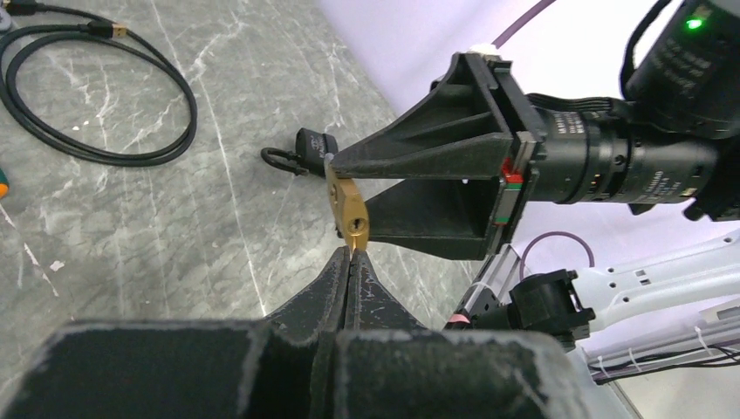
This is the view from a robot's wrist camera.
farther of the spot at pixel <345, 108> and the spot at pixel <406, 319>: The spot at pixel <345, 108>.
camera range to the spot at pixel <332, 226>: 44.6 centimeters.
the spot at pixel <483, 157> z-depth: 16.9 centimeters.
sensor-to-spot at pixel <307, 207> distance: 43.6 centimeters.
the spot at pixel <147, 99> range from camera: 36.5 centimeters.
